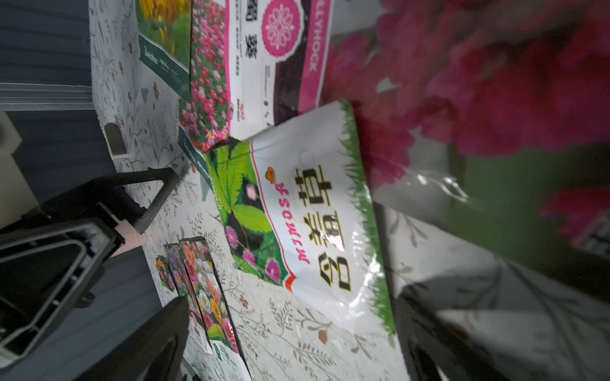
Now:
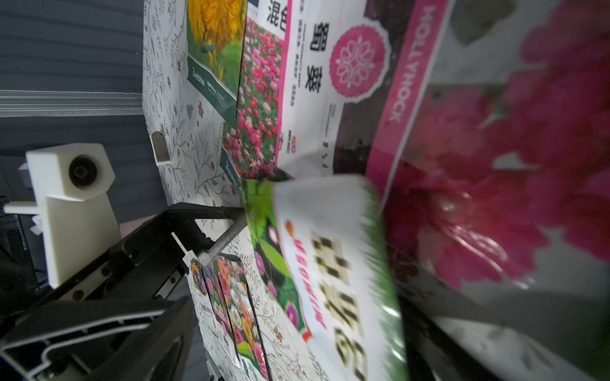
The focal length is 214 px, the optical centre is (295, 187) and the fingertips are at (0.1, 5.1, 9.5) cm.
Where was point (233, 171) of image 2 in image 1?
[191, 147]
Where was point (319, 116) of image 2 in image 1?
[258, 79]
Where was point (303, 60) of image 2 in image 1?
[242, 31]
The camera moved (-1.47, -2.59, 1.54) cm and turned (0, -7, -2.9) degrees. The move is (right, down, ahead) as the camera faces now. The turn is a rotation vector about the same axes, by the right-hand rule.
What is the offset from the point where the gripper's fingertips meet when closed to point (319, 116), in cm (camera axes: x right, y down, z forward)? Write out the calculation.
Same point in image 1: (258, 79)
Lens distortion: small, but non-square pixels can throw off triangulation
Depth ≈ 10.7 cm
Right of the camera ≈ 1.2 cm
Down from the camera ≈ -3.3 cm
From the fingertips = (right, down, depth) - fingertips = (1.2, -3.3, 10.7) - (0.1, 5.1, 9.5) = (1.1, -8.4, 1.2) cm
Between the fingers? no
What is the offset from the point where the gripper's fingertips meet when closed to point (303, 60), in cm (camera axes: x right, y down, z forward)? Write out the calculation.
Same point in image 1: (242, 31)
Lens distortion: small, but non-square pixels can throw off triangulation
Depth ≈ 10.7 cm
Right of the camera ≈ 0.4 cm
Down from the camera ≈ -5.9 cm
From the fingertips = (right, down, depth) - fingertips = (0.4, -5.9, 10.7) - (0.1, 5.1, 9.5) = (0.3, -11.0, 1.2) cm
Between the fingers? no
